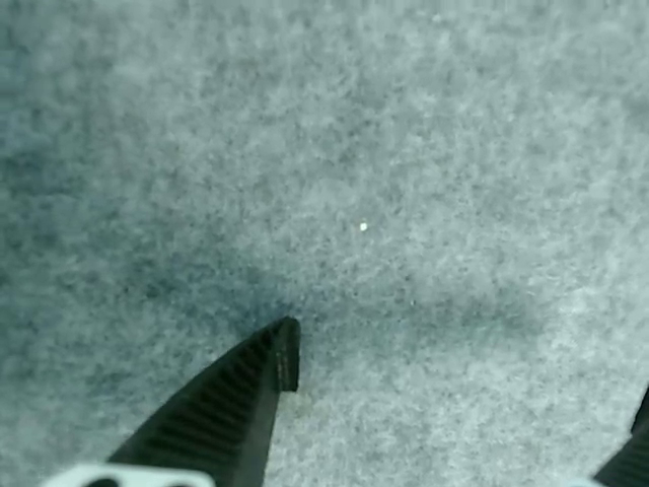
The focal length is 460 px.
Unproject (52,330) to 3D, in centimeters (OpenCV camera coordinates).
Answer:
(-6.8, 2.1, 11.0)

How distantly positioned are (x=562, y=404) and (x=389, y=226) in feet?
0.23

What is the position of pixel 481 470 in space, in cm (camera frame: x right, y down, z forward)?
(4.0, 6.3, 12.7)

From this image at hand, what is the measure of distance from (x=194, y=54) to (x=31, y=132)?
4.1cm

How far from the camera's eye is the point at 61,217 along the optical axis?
10.7 centimetres

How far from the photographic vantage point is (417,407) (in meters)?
0.12

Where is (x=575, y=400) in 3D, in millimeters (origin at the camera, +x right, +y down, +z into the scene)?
(67, 44, 129)

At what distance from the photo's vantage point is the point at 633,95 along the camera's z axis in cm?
12.1

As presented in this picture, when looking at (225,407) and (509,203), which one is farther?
(509,203)

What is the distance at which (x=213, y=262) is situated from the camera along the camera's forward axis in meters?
0.11

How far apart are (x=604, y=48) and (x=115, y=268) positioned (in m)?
0.14

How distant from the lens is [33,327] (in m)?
0.11

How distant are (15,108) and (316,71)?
2.71 inches

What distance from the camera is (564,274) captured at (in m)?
0.12

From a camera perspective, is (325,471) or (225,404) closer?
(225,404)

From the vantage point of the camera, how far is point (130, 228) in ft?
0.36

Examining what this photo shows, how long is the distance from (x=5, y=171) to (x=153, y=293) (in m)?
0.04

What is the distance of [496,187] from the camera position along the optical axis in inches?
4.68

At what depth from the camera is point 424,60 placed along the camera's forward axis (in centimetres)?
11.2

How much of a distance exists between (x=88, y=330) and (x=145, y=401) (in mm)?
22
